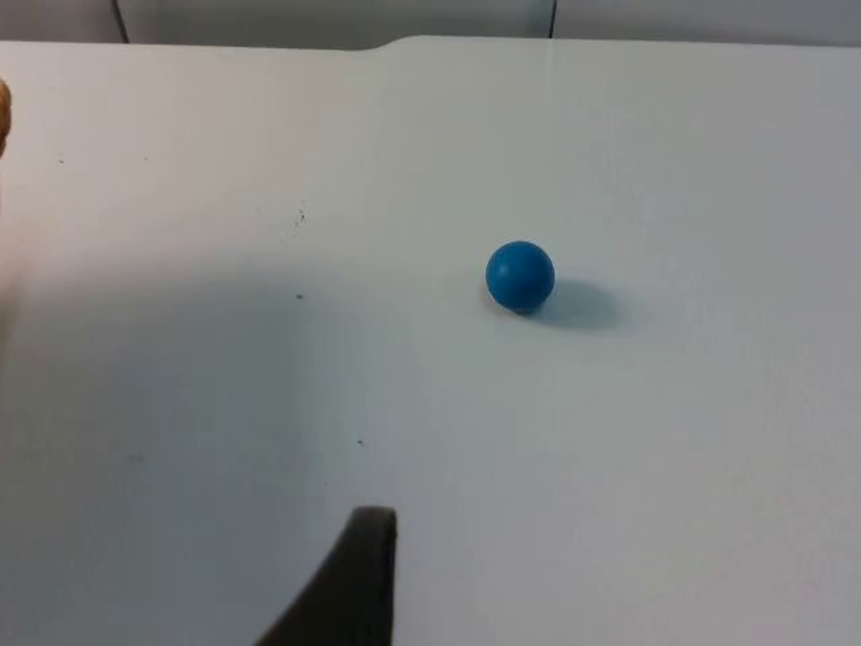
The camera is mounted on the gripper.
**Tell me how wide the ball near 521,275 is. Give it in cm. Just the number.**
4.1

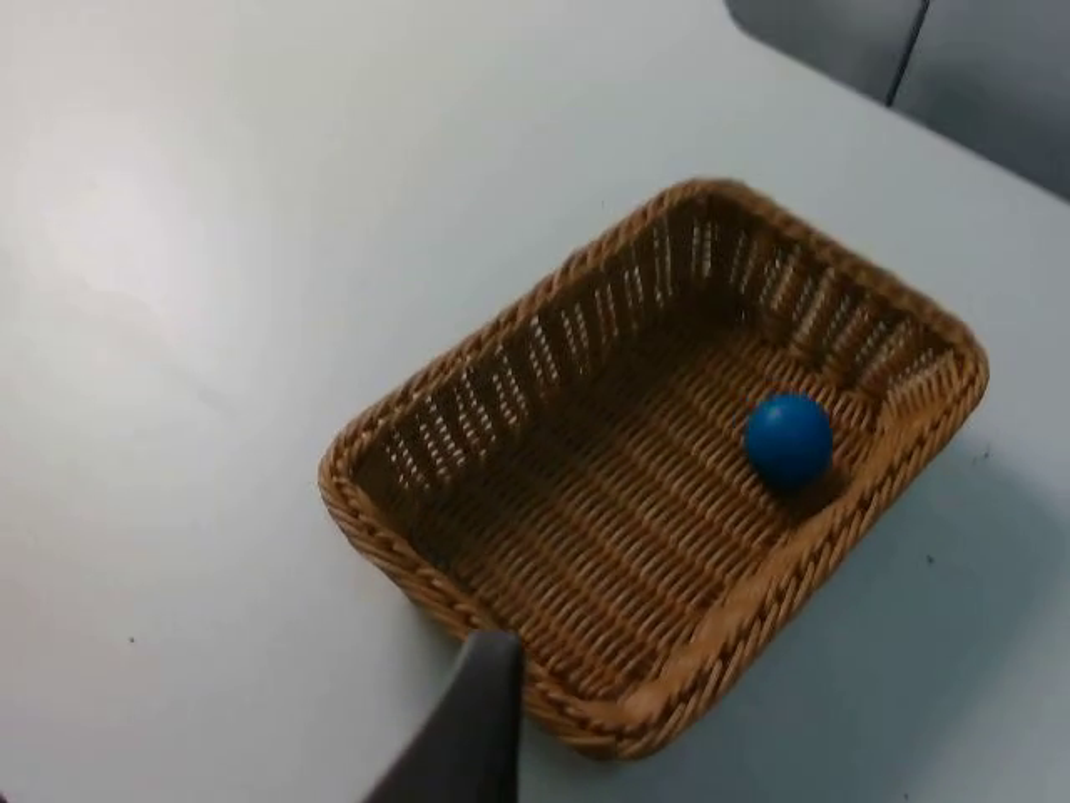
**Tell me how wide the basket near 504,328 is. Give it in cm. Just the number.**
19.8

